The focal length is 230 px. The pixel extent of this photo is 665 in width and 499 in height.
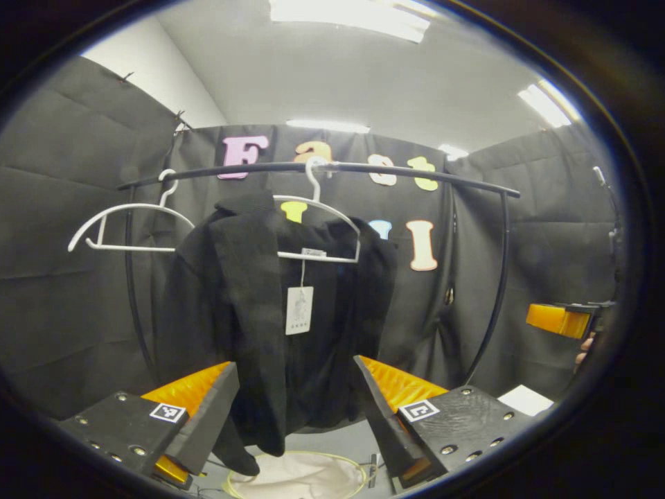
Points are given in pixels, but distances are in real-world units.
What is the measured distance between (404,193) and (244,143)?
38.29 inches

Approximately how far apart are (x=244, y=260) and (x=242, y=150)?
1.199m

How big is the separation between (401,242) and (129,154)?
4.764ft

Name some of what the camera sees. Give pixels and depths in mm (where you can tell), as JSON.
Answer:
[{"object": "white hanger", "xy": [320, 231]}, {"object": "rail", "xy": [404, 172], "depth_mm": 371}]

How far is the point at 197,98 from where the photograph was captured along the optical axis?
150.2cm

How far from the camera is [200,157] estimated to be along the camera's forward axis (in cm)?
102.3

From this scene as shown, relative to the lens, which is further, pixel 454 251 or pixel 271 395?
pixel 454 251

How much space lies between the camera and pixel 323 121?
2609mm

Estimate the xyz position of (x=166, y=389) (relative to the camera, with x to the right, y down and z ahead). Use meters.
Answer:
(-0.083, 0.087, 0.070)

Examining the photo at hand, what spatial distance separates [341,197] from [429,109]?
213.1 centimetres

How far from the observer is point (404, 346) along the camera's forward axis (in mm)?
935

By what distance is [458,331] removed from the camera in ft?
2.878

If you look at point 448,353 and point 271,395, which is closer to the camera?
point 271,395

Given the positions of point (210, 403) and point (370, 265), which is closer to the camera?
point (210, 403)

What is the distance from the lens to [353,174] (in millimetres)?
1166

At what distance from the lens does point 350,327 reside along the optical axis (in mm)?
448

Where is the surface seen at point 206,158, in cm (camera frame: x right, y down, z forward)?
(-71.3, -62.2, 104.1)

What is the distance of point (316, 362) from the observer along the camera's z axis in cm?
42.8
